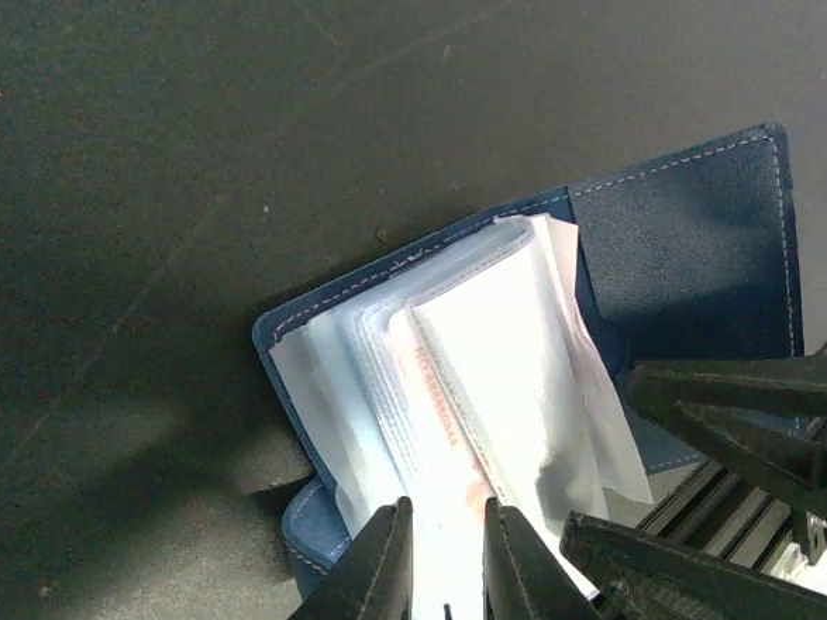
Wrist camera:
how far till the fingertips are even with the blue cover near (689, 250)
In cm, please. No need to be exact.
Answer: 8
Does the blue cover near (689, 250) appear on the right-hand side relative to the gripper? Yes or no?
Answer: yes
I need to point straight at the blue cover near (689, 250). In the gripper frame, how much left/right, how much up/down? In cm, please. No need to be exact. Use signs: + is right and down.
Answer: (7, -3)
